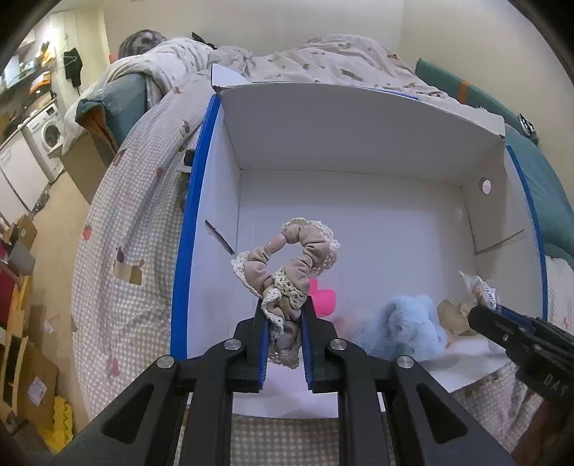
Q: For this photo, is the surface at (x=192, y=332) or the surface at (x=153, y=121) closer to the camera?
A: The surface at (x=192, y=332) is closer to the camera.
Q: What's the camera depth reading for the surface at (x=362, y=236)? Measure in cm.
A: About 23.7 centimetres from the camera.
Q: Quick one: depth of the surface at (x=255, y=205)? Measure in cm.
A: Close to 25.1 centimetres.
Q: Kindly provide the distance between the surface at (x=255, y=205) and the surface at (x=297, y=312). Measure in cm.
A: I get 17.1 centimetres.
Q: What's the as-the-crow-flies distance from the surface at (x=192, y=332) to the surface at (x=153, y=121)? Measure in cm.
A: Approximately 42.8 centimetres.
Q: Give me the depth of the surface at (x=352, y=201). Measure in cm.
A: It's roughly 24.9 centimetres from the lens.
Q: nearer the camera? the surface at (x=297, y=312) or the surface at (x=116, y=133)
A: It's the surface at (x=297, y=312).
